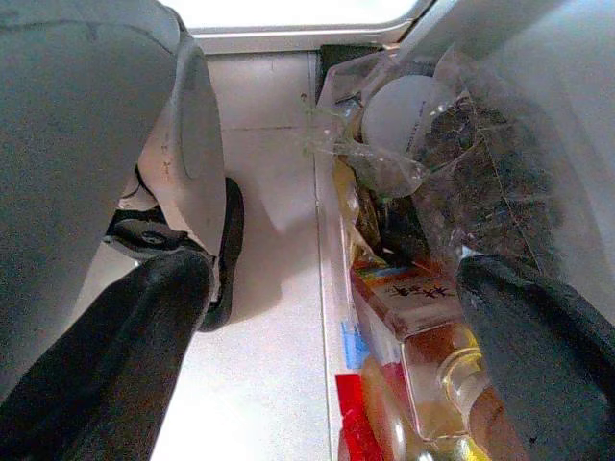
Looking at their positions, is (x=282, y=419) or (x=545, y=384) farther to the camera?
(x=282, y=419)

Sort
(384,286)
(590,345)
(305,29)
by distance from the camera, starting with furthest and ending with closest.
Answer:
(305,29) → (384,286) → (590,345)

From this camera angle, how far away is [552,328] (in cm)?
6.9

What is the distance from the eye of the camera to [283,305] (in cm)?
57.9

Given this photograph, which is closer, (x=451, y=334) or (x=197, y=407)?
(x=451, y=334)

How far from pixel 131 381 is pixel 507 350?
0.241 feet

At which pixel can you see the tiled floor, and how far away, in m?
(260, 336), 0.570 m

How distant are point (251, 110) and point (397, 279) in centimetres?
38.6

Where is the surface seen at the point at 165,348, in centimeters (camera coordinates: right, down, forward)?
(-2.8, 2.4, 7.6)

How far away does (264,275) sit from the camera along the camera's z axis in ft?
1.923

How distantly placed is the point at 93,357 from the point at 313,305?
0.529 metres

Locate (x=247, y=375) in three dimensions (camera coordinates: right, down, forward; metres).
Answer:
(-0.087, 0.215, 0.562)

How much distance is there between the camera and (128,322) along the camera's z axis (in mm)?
66

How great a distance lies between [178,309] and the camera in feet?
0.269

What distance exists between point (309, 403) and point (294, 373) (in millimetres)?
50

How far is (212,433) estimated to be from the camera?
0.556 metres

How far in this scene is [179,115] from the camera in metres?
0.182

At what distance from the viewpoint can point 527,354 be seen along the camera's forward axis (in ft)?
0.248
